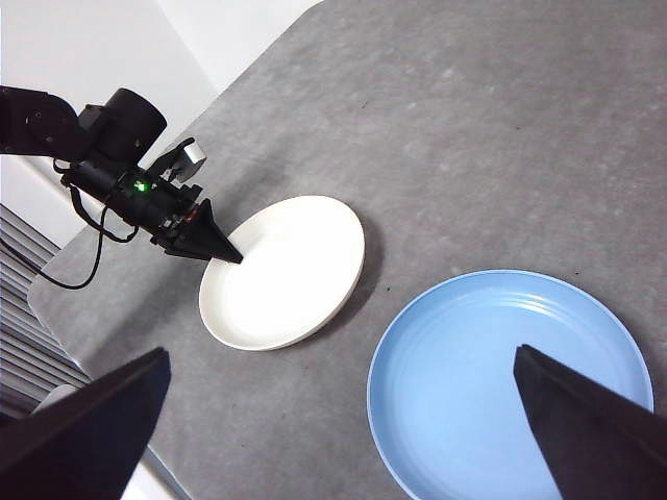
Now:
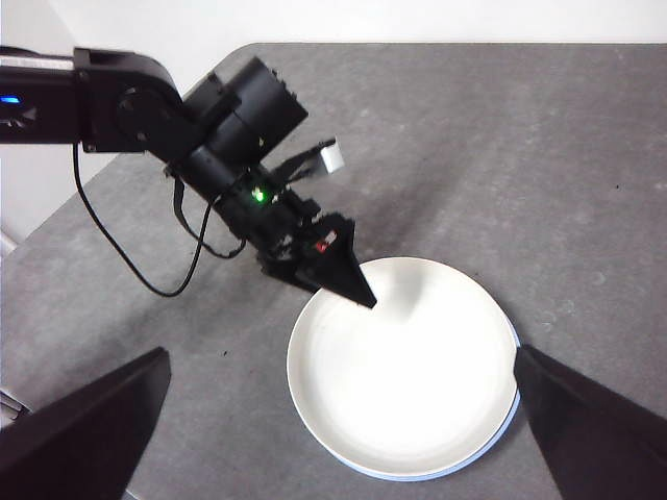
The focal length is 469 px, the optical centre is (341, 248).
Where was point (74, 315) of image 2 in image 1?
[141, 289]
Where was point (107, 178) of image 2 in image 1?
hidden
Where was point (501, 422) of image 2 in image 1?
hidden
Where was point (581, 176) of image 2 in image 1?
out of view
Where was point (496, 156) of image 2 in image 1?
[609, 125]
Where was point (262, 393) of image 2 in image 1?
[316, 391]
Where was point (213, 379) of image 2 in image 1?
[267, 370]
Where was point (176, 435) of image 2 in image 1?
[228, 427]
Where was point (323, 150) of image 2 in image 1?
moved
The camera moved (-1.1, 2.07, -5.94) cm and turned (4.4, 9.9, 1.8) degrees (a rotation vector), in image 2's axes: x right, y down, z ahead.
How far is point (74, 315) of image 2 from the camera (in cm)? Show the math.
Same point in image 1: (141, 289)
Lens distortion: small
Corrected for the turn = (141, 289) rotated by (-4.4, -9.9, -1.8) degrees = (36, 340)
Parallax in x = 36 - 74 = -38 px
Pixels from centre = 36 - 341 = -305 px
Depth = (focal length × move right - pixels from centre × move ahead) / parallax = (469 × (-1.1) - (-305) × (-5.94)) / (-38) = (-515.9 - 1811.7) / (-38) = -2327.6 / (-38) = 61.3 cm
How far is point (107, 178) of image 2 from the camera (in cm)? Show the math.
Same point in image 1: hidden, so can't triangulate
Estimated depth ≈ 80.7 cm
